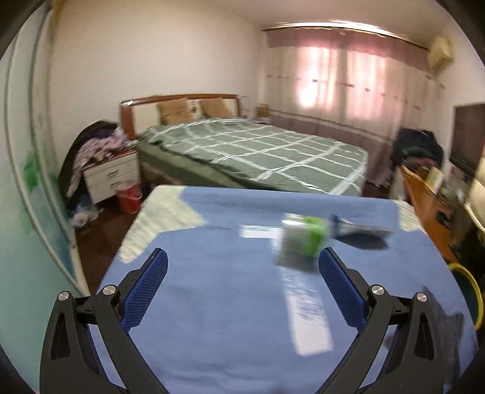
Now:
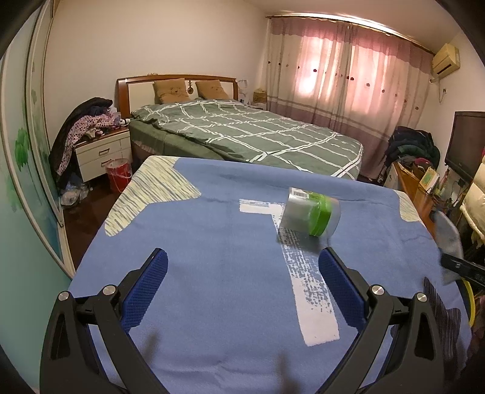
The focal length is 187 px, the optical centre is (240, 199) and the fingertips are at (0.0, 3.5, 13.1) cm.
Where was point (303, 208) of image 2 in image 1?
[300, 232]
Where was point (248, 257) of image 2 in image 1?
[248, 279]
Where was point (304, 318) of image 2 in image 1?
[298, 331]
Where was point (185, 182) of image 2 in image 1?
[191, 211]
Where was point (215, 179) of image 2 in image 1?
[218, 208]
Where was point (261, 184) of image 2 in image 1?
[261, 210]
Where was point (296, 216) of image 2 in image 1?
[295, 239]
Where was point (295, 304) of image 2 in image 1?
[290, 319]
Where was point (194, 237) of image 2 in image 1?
[199, 262]
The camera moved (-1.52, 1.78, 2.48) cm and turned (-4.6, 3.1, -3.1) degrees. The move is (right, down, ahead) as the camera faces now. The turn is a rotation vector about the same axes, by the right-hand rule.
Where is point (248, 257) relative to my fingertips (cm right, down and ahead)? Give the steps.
Match in image 1: (248, 279)
Lens distortion: small
Without the rotation = (248, 279) rotated by (4.6, -3.1, 3.1) degrees = (234, 262)
Shift in x = 234 − 248 = -14 px
Pixels from centre = 234 − 240 = -6 px
Depth = (focal length × move right − pixels from centre × move ahead) / shift = (187 × (-1.52) − (-6) × 2.48) / (-14) = (-284.24 − (-14.88)) / (-14) = -269.36 / (-14) = 19.2 cm
Right of the camera = (x − centre x) × depth / focal length = (248 − 240) × 19.2 / 187 = 0.8 cm
Down from the camera = (y − centre y) × depth / focal length = (257 − 199) × 19.2 / 187 = 6.0 cm
From the fingertips = (right, down, depth) − fingertips = (0.8, 6.0, 19.2) − (0.0, 3.5, 13.1) = (0.8, 2.5, 6.1) cm
Between the fingers? no
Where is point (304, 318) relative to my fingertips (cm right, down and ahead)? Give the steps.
Match in image 1: (298, 331)
Lens distortion: large, but it has little effect on this depth
Without the rotation = (298, 331) rotated by (4.6, -3.1, 3.1) degrees = (278, 311)
Shift in x = 278 − 304 = -26 px
Pixels from centre = 278 − 240 = 38 px
Depth = (focal length × move right − pixels from centre × move ahead) / shift = (187 × (-1.52) − 38 × 2.48) / (-26) = (-284.24 − 94.24) / (-26) = -378.48 / (-26) = 14.6 cm
Right of the camera ≈ 6.1 cm
Down from the camera ≈ 11.4 cm
From the fingertips = (right, down, depth) − fingertips = (6.1, 11.4, 14.6) − (0.0, 3.5, 13.1) = (6.1, 7.9, 1.5) cm
Between the fingers? no
